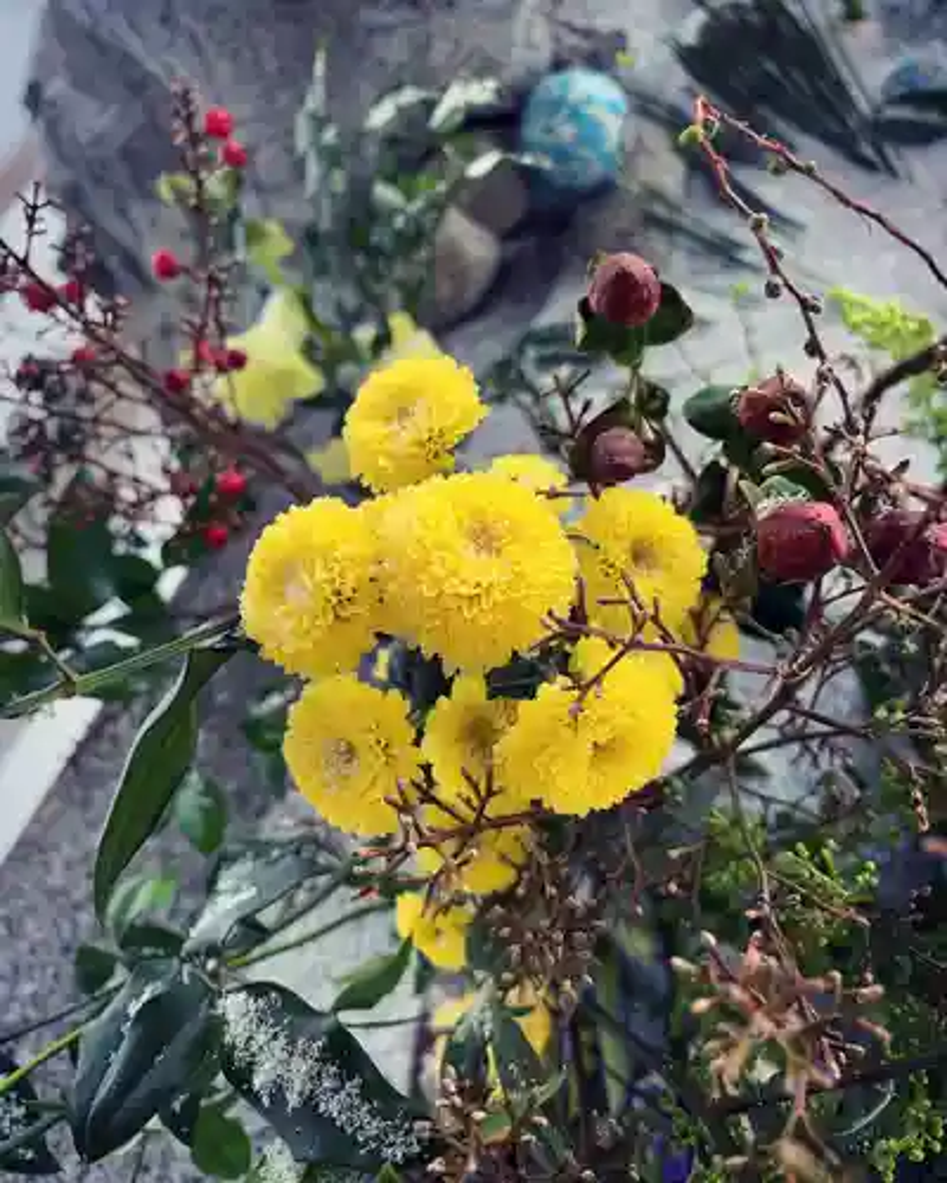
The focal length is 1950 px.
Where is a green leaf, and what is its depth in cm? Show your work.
Pixel: (152, 772)
Edge pixels: (95, 912), (209, 649)
Span in pixels = √((209 − 95)² + (912 − 649)²) = 287 px
Physical span ≈ 6.9 cm
Depth = focal length × physical span / span in pixels = 1950 × 6.9 / 287 = 46.9 cm
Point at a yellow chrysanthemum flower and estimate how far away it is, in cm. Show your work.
Pixel: (474, 569)
Edge pixels: (396, 500), (540, 632)
Span in pixels = √((540 − 396)² + (632 − 500)²) = 195 px
Physical span ≈ 4.2 cm
Depth = focal length × physical span / span in pixels = 1950 × 4.2 / 195 = 42.0 cm
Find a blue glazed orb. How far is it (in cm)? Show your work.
Pixel: (576, 128)
Edge pixels: (574, 69), (578, 192)
Span in pixels = √((578 − 574)² + (192 − 69)²) = 123 px
Physical span ≈ 5.3 cm
Depth = focal length × physical span / span in pixels = 1950 × 5.3 / 123 = 84.0 cm
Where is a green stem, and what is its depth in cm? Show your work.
Pixel: (306, 938)
Edge pixels: (230, 966), (387, 904)
Span in pixels = √((387 − 230)² + (966 − 904)²) = 169 px
Physical span ≈ 4.8 cm
Depth = focal length × physical span / span in pixels = 1950 × 4.8 / 169 = 55.4 cm
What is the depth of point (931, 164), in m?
0.640
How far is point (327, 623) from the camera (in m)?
0.427
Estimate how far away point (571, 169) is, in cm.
84.8
